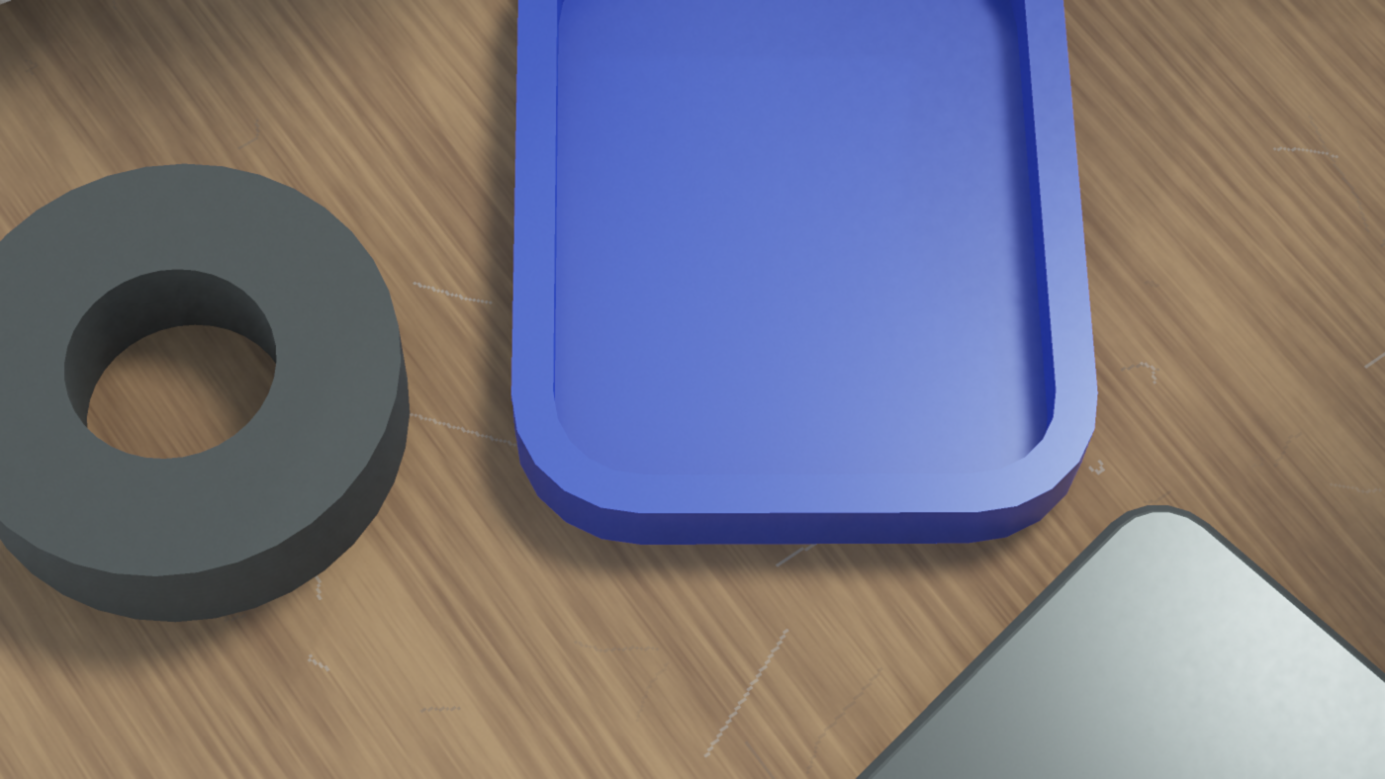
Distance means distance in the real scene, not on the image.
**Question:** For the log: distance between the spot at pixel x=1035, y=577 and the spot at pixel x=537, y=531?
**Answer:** around 7.7 centimetres

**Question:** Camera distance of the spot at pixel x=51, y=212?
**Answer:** around 41.5 centimetres

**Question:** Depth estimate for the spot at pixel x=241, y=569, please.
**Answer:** around 39.3 centimetres

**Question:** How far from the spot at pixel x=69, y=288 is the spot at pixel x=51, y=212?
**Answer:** around 1.4 centimetres

